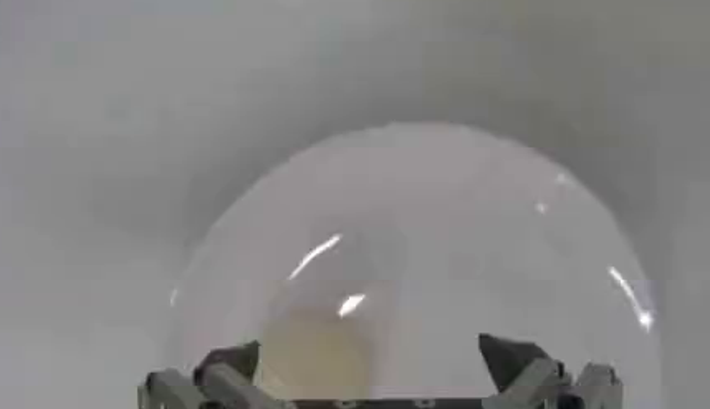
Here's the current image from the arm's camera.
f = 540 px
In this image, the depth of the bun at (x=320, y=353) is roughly 33.6 centimetres.
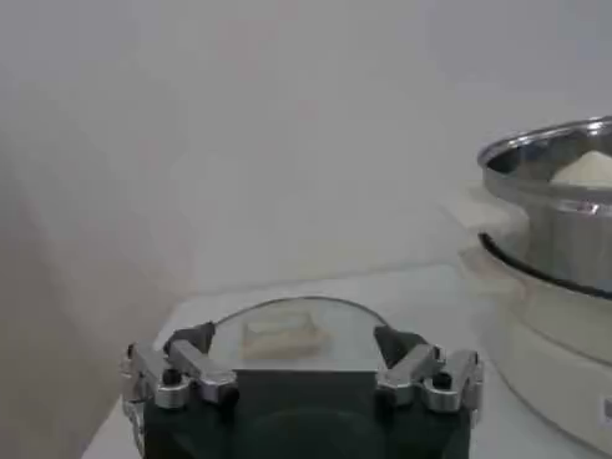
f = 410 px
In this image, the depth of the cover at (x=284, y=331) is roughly 50.4 centimetres.
